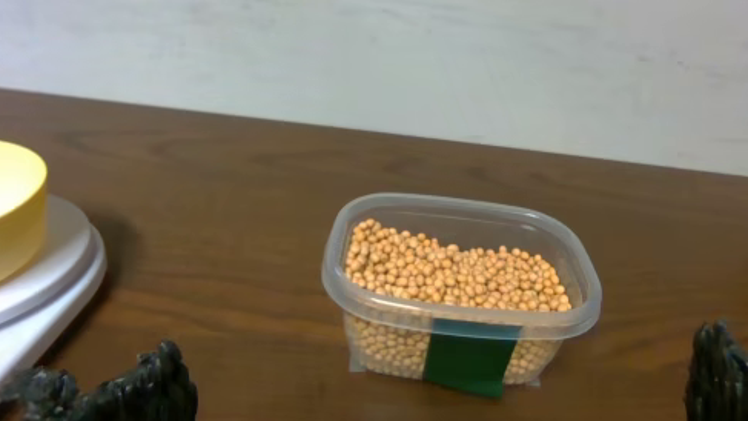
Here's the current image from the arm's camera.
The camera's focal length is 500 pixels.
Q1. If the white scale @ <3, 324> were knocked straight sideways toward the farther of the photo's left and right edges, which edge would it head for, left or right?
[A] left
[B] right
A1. B

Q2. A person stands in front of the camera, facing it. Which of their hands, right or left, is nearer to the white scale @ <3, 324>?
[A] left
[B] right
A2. B

